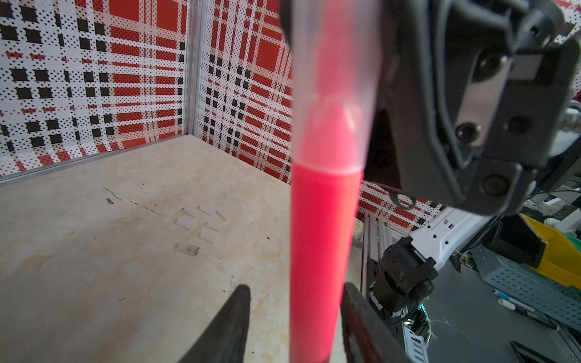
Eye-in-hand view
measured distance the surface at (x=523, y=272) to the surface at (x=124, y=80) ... 119.3 centimetres
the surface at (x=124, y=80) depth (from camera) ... 55.1 centimetres
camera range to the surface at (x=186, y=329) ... 29.3 centimetres
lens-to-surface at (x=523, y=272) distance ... 55.8 centimetres
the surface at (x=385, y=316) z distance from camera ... 39.7 centimetres
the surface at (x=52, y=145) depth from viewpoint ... 47.6 centimetres
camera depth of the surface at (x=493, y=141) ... 7.2 centimetres
